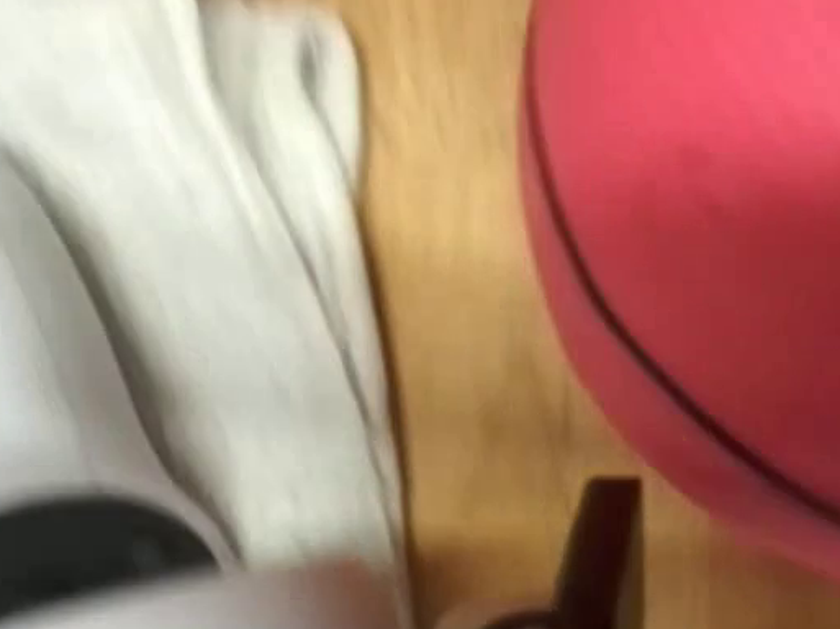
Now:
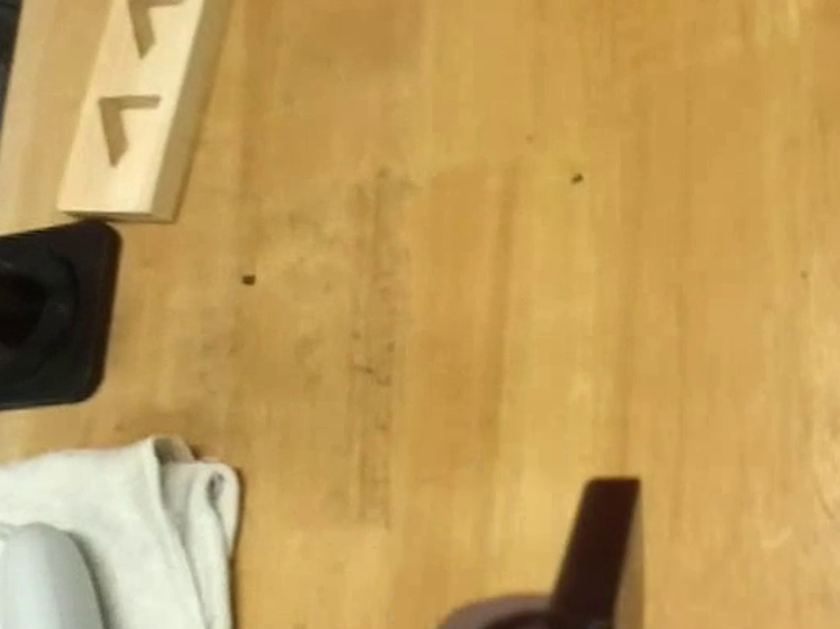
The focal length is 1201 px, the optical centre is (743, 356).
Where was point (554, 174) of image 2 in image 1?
out of view
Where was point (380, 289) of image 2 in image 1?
out of view
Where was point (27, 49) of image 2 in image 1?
out of view
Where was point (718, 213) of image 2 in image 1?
out of view
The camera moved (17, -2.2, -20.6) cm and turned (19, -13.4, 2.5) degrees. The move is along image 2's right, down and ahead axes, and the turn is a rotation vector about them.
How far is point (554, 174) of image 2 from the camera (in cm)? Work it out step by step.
Same point in image 1: out of view, so can't triangulate
Depth by eye ≈ 43.5 cm
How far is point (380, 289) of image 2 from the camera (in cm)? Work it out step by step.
Same point in image 1: out of view, so can't triangulate
Depth by eye ≈ 44.9 cm
